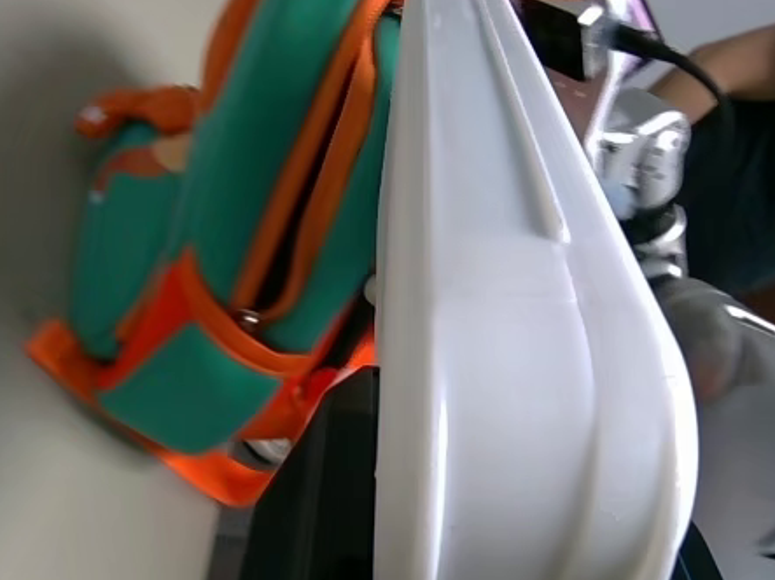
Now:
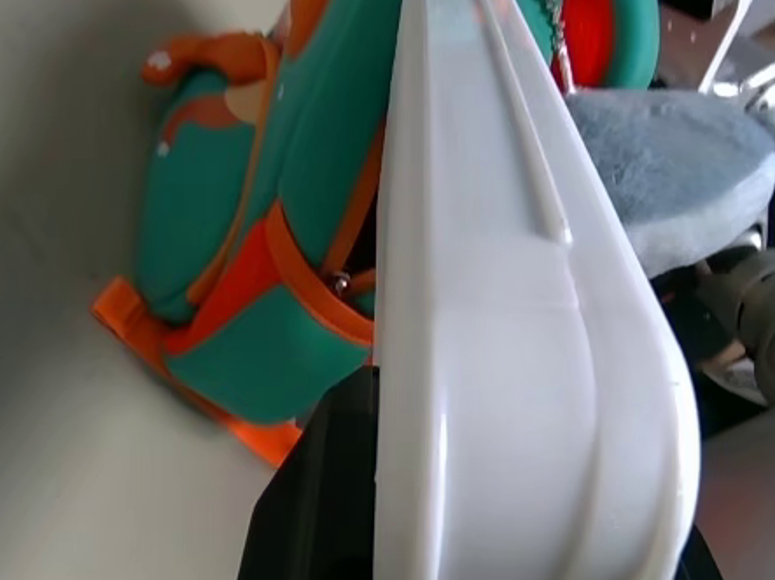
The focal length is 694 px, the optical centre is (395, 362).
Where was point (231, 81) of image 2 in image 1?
[161, 132]
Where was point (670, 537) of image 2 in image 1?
on the gripper
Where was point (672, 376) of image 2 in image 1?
on the gripper
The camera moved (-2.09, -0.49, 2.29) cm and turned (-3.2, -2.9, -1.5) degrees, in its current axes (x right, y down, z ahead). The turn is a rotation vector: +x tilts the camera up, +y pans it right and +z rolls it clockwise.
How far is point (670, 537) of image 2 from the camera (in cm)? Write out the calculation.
Same point in image 1: it moves with the camera, so can't triangulate
Depth by eye ≈ 7.0 cm
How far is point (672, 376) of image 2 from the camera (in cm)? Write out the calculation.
Same point in image 1: it moves with the camera, so can't triangulate
Depth by eye ≈ 7.5 cm
